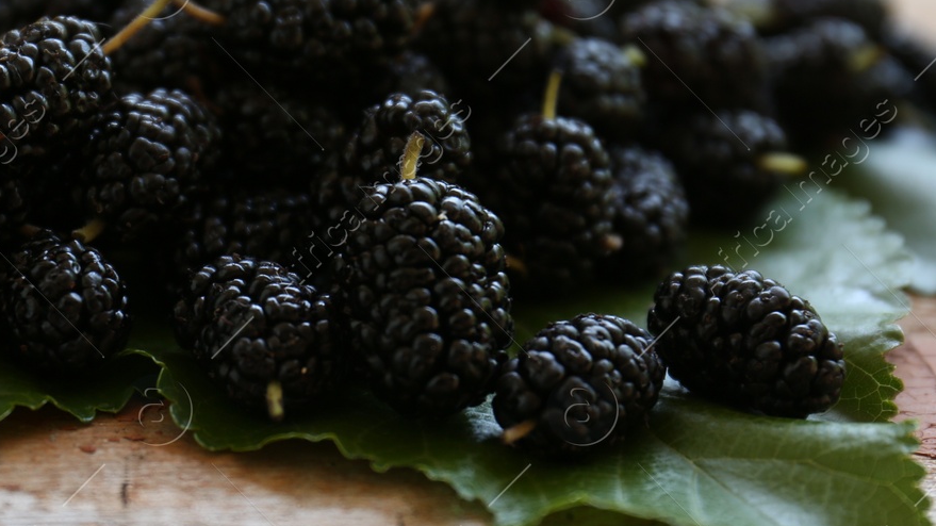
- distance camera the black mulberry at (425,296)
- ~16.7 cm
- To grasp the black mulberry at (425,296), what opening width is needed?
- ~1.7 cm
